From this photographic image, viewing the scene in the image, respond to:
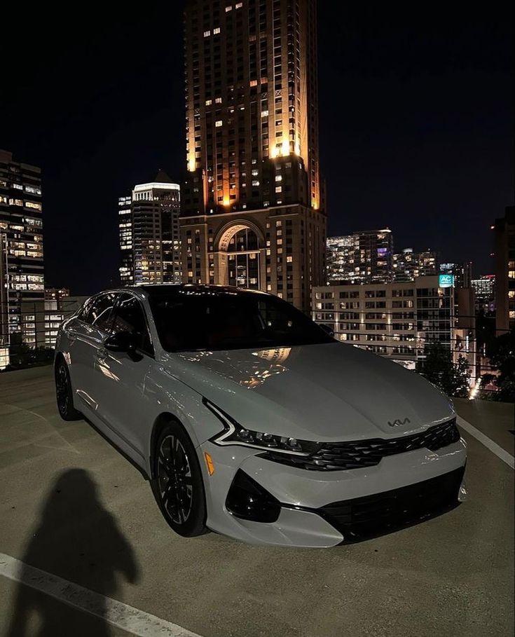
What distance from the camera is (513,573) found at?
2230 millimetres

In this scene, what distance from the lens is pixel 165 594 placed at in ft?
6.81

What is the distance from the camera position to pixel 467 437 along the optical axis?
4.27 meters

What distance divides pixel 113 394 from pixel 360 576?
2088 mm

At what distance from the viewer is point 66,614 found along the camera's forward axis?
1.92 metres

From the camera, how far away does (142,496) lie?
10.2 feet

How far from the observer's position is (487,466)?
141 inches

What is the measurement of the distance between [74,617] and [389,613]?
4.36 ft

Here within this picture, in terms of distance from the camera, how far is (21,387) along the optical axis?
6.89m

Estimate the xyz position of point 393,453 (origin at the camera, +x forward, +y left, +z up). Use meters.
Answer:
(2.20, -0.65, -0.65)

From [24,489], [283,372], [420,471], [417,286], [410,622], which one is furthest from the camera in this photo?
[417,286]

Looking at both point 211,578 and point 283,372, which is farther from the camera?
point 283,372

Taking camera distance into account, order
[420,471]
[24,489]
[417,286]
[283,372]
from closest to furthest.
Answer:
[420,471] < [283,372] < [24,489] < [417,286]

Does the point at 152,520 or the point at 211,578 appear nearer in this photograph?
the point at 211,578

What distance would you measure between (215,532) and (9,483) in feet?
6.40

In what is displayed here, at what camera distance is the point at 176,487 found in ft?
8.44

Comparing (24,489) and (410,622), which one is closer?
(410,622)

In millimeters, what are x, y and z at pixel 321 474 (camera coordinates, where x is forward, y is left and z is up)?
(2062, -288, -703)

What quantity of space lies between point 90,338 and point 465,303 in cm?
6488

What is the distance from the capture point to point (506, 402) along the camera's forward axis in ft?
18.3

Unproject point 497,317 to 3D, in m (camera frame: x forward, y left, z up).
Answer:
(45.12, -23.77, 0.14)

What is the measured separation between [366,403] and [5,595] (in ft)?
6.28

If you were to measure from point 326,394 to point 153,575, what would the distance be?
48.6 inches
